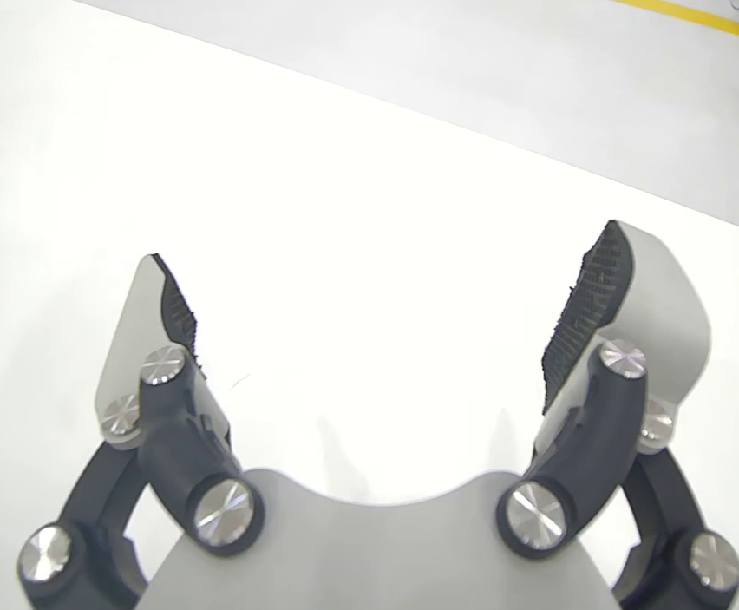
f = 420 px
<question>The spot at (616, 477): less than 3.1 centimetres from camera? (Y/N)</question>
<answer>N</answer>
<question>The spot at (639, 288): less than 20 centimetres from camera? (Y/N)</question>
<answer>Y</answer>
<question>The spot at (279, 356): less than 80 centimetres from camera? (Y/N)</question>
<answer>Y</answer>
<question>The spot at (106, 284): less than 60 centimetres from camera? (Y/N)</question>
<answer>Y</answer>
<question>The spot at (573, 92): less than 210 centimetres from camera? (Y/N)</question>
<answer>Y</answer>
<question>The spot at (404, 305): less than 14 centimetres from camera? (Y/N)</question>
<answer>N</answer>
